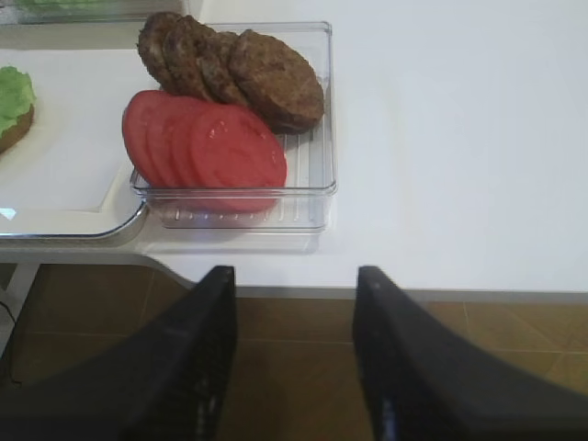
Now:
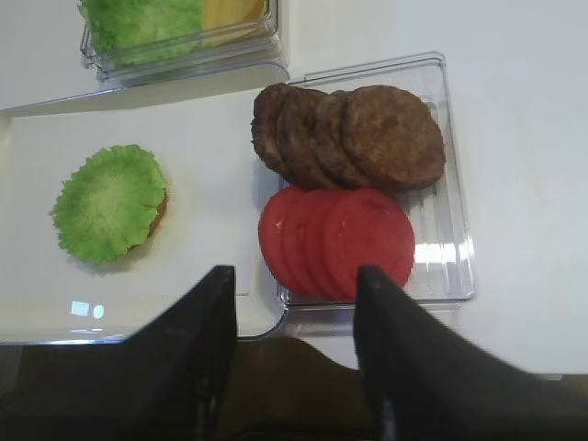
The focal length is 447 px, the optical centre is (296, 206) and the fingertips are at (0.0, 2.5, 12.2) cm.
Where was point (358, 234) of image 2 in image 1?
[230, 143]
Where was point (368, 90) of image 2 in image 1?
[260, 35]
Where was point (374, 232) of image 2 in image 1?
[247, 149]
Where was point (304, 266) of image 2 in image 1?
[167, 156]
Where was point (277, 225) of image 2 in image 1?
[144, 116]
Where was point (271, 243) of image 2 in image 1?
[134, 131]
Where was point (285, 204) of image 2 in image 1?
[156, 99]
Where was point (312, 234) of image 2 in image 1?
[181, 128]
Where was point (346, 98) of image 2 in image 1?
[239, 38]
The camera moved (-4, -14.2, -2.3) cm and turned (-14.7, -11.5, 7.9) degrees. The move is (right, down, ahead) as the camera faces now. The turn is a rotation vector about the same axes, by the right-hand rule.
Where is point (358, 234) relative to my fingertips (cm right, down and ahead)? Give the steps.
In image 1: (230, 143)
Lens distortion: small
Without the rotation = (230, 143) rotated by (14.7, 11.5, -7.9) degrees = (302, 25)
Disparity in y = 25 − 234 = -209 px
Pixels from centre = 25 − 206 = -181 px
Depth = (focal length × move down − pixels from centre × move ahead) / disparity = (447 × (-14.2) − (-181) × (-2.3)) / (-209) = (-6347.4 − 416.3) / (-209) = -6763.7 / (-209) = 32.4 cm
Right of the camera = (x − centre x) × depth / focal length = (358 − 296) × 32.4 / 447 = 4.5 cm
Down from the camera = (y − centre y) × depth / focal length = (234 − 206) × 32.4 / 447 = 2.0 cm
Offset = (right, down, depth) − fingertips = (4.5, 2.0, 32.4) − (0.0, 2.5, 12.2) = (4.5, -0.5, 20.2) cm
Between the fingers? no
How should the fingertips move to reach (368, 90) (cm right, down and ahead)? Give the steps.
In image 1: (260, 35)
Lens distortion: small
Without the rotation = (260, 35) rotated by (14.7, 11.5, -7.9) degrees = (316, -112)
Disparity in y = -112 − 90 = -202 px
Pixels from centre = -112 − 206 = -318 px
Depth = (focal length × move down − pixels from centre × move ahead) / disparity = (447 × (-14.2) − (-318) × (-2.3)) / (-202) = (-6347.4 − 731.4) / (-202) = -7078.8 / (-202) = 35.0 cm
Right of the camera = (x − centre x) × depth / focal length = (368 − 296) × 35.0 / 447 = 5.6 cm
Down from the camera = (y − centre y) × depth / focal length = (90 − 206) × 35.0 / 447 = -9.1 cm
Offset = (right, down, depth) − fingertips = (5.6, -9.1, 35.0) − (0.0, 2.5, 12.2) = (5.6, -11.6, 22.8) cm
Between the fingers? no
